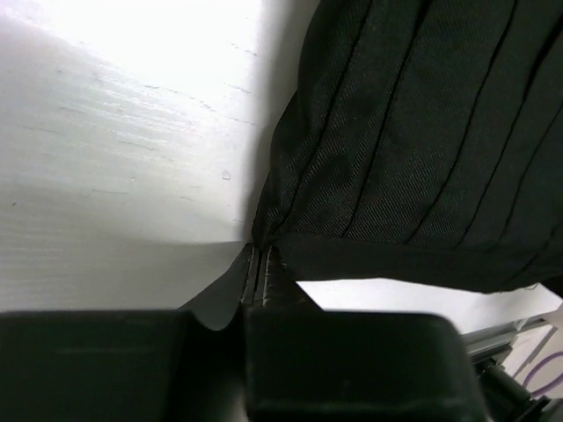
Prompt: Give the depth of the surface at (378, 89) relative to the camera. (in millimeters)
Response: The distance from the camera to the surface at (378, 89) is 131 millimeters.

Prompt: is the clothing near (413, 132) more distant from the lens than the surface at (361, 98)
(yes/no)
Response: Yes

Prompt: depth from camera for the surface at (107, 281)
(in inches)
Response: Relative to the camera, the surface at (107, 281) sits at a depth of 4.7 inches.

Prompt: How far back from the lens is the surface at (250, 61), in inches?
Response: The range from the camera to the surface at (250, 61) is 4.2 inches.

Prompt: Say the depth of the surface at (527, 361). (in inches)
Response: The surface at (527, 361) has a depth from the camera of 26.5 inches.

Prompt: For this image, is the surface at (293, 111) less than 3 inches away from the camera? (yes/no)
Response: No

